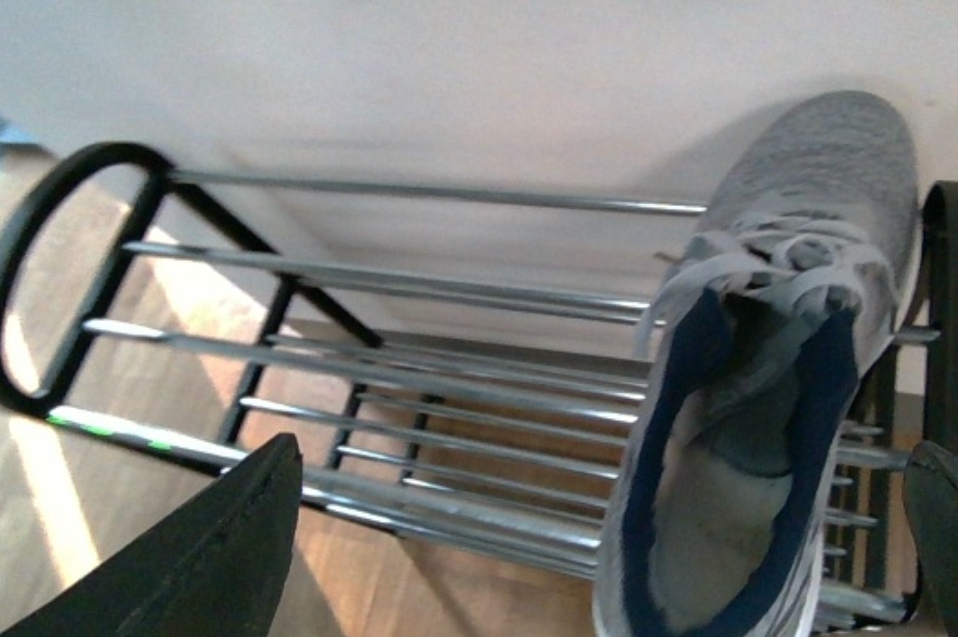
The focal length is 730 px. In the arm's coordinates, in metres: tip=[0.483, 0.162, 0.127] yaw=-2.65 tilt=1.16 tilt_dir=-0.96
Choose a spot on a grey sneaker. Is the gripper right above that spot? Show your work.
Grey sneaker: pixel (776, 303)
Spot straight below the gripper: (678, 632)
Error right in the picture: about 0.043 m
Error up in the picture: about 0.105 m
Picture right, in the arm's axes = (cos(yaw), sin(yaw)) = (cos(-2.65), sin(-2.65)) = (-0.882, -0.472)
Picture up, in the arm's axes = (-sin(yaw), cos(yaw)) = (0.472, -0.882)
Move = error right * picture right + error up * picture up = 0.043 * (-0.882, -0.472) + 0.105 * (0.472, -0.882) = (0.012, -0.113) m
Target = tip + move = (0.483, 0.162) + (0.012, -0.113) = (0.495, 0.049) m
Distance to move = sqrt(0.012^2 + (-0.113)^2) = 0.114 m
Lined up (within 0.02 m)? 0.114 >= 0.02, so no
